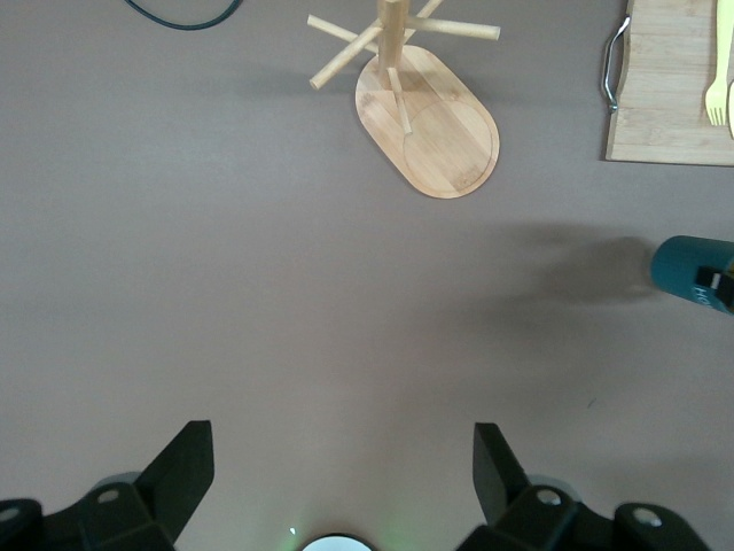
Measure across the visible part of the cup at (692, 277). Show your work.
Actual size ≈ 8.1 cm
Endpoints: (690, 300), (698, 238)
Size in the image = √((698 − 690)² + (300 − 238)²) = 63 px
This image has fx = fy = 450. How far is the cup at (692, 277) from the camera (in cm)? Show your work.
Depth = focal length × actual size / size in the image = 450 × 8.1 / 63 = 57.9 cm
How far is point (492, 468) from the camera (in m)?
0.126
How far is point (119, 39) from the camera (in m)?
0.584
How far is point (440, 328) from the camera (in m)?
0.656
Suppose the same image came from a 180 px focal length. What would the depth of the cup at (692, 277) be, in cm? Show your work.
Depth = focal length × actual size / size in the image = 180 × 8.1 / 63 = 23.1 cm
